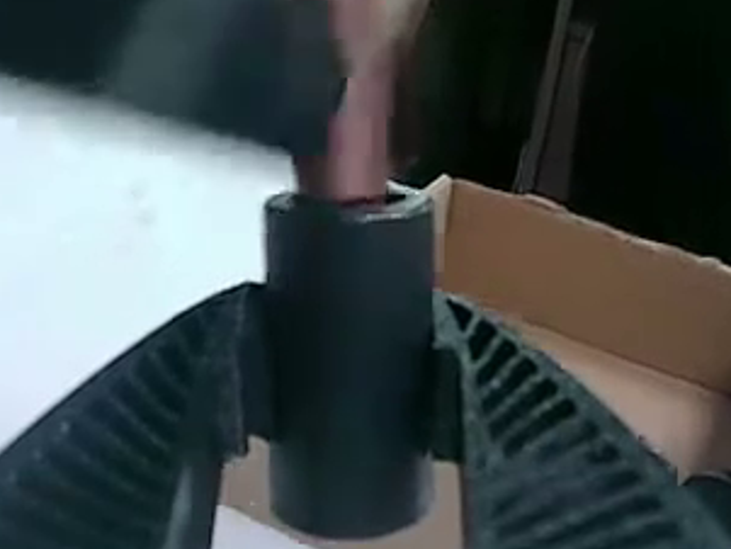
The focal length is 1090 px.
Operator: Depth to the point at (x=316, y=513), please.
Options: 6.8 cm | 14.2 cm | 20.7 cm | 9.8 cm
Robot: 14.2 cm
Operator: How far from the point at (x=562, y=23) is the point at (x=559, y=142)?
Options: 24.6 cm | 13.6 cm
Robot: 13.6 cm
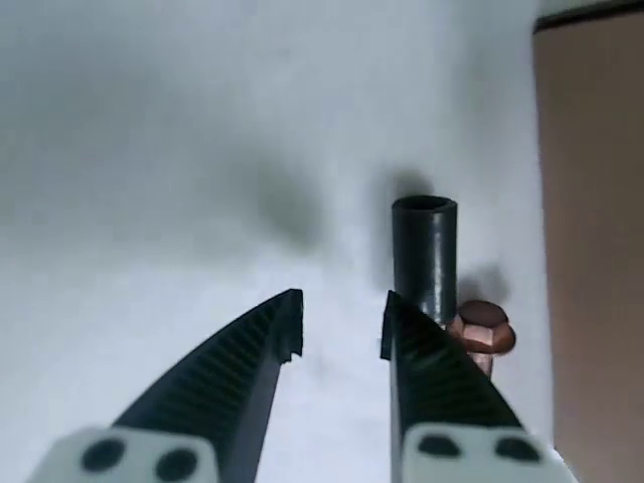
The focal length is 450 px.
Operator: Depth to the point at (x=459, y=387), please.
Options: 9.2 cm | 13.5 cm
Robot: 9.2 cm
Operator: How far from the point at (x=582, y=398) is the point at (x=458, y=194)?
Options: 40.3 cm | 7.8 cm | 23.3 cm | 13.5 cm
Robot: 7.8 cm
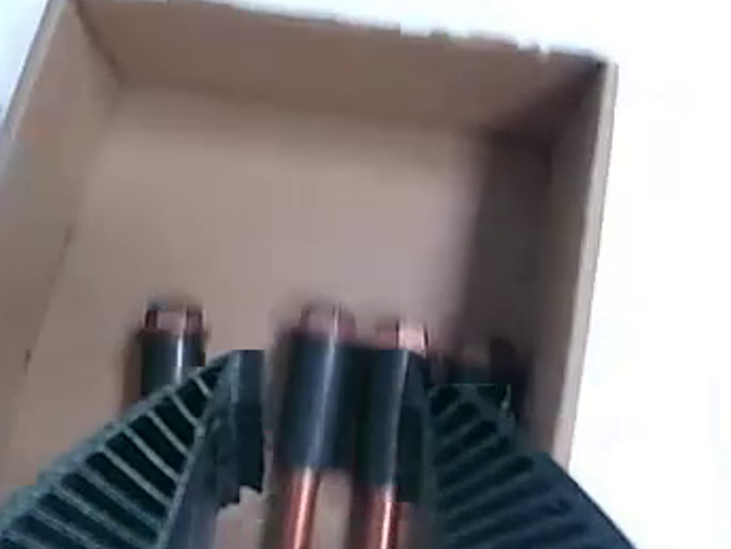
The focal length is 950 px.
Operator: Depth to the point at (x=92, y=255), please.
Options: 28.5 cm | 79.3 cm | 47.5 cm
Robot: 28.5 cm
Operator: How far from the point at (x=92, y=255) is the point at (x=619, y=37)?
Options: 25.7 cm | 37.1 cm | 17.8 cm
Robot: 17.8 cm
